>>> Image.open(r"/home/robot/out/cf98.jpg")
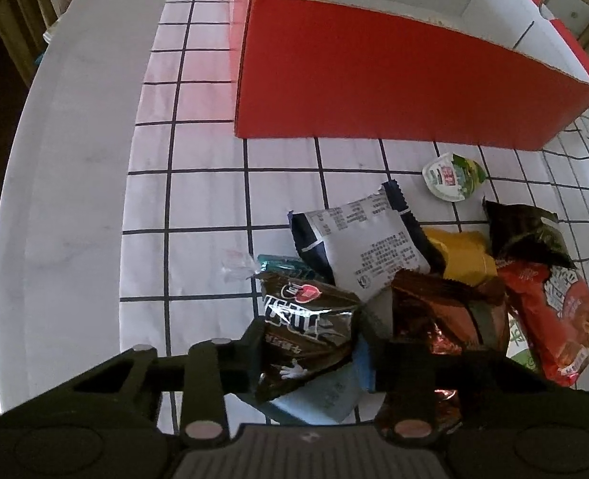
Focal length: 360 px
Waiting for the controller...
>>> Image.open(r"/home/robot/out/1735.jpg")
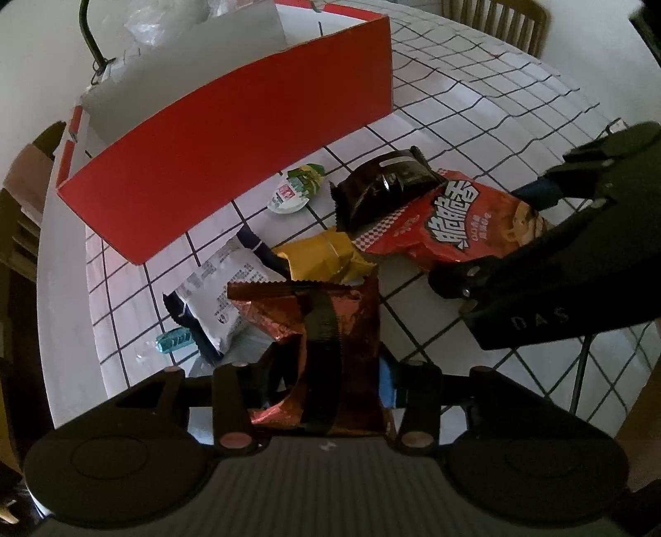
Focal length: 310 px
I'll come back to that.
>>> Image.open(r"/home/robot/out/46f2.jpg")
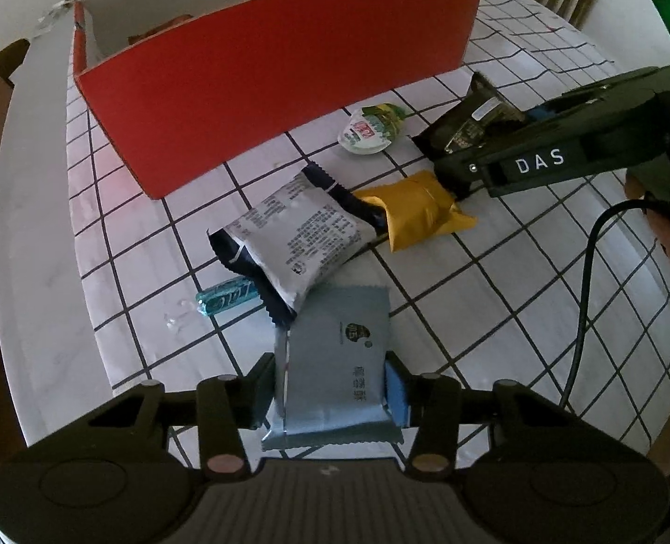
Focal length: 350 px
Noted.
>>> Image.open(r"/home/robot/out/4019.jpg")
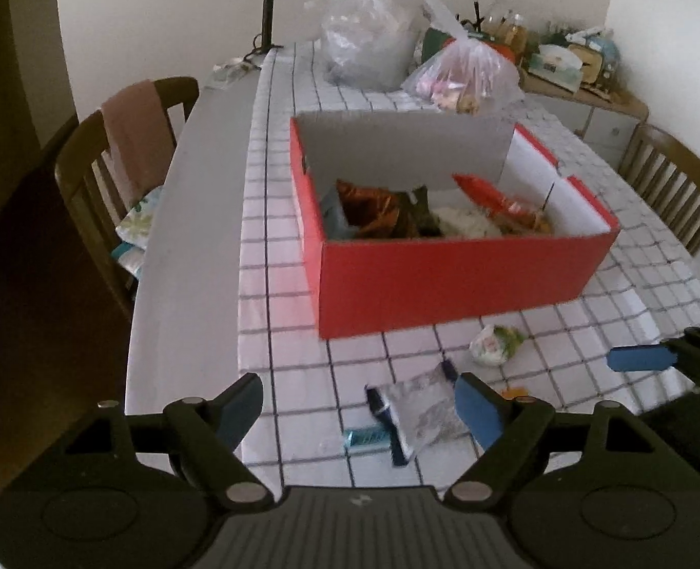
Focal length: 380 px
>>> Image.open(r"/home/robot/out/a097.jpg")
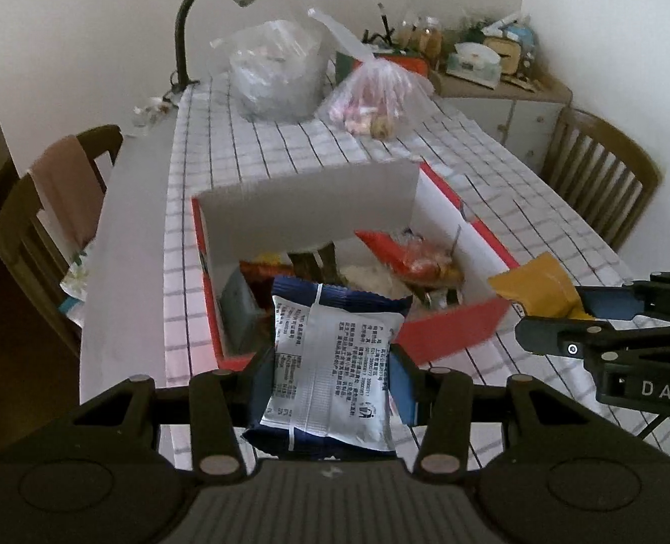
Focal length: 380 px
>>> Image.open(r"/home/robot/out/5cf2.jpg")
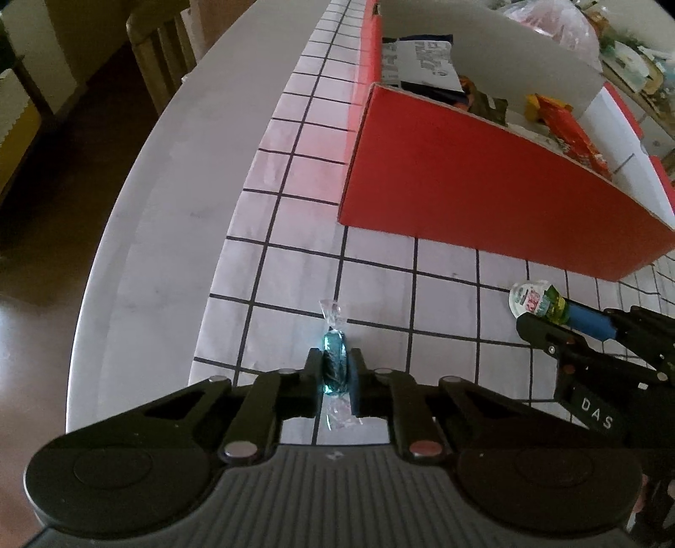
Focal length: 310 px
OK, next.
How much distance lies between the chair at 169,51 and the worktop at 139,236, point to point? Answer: 21.9 inches
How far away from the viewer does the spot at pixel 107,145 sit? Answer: 44.7 inches
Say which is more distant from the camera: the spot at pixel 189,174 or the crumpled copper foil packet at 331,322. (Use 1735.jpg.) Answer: the spot at pixel 189,174
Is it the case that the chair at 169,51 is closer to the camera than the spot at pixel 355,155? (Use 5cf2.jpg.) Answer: nope
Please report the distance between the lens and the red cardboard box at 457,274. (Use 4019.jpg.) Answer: 10.9 inches
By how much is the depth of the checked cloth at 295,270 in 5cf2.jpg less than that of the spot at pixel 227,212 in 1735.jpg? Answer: 2.2 inches
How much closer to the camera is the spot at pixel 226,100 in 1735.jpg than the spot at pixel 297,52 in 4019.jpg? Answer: 25.8 inches
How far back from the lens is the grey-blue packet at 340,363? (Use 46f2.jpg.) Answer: 5.7 inches
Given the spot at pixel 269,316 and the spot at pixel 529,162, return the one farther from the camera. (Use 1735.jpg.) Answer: the spot at pixel 529,162
